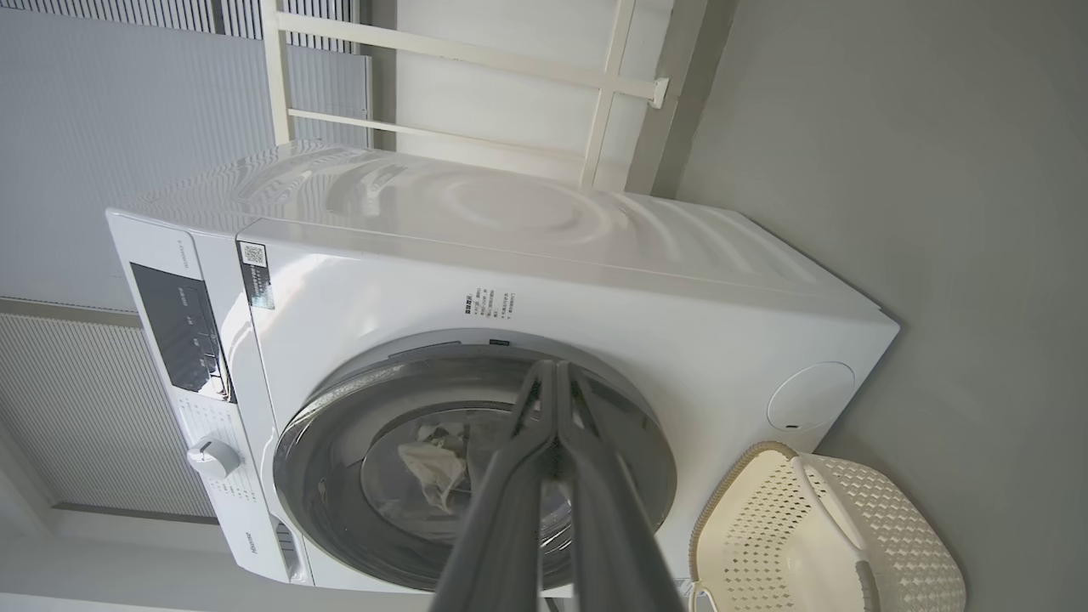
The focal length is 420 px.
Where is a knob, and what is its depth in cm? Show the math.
Pixel: (213, 459)
Edge pixels: (197, 441), (229, 473)
Size in the image = √((229 − 197)² + (473 − 441)²) = 45 px
Real size ≈ 5.0 cm
Depth = focal length × real size / size in the image = 420 × 5.0 / 45 = 46.7 cm
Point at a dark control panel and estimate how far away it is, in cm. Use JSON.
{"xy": [184, 331], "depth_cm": 38.3}
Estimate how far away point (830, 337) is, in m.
0.436
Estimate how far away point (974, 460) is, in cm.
36.5
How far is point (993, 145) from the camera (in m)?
0.369
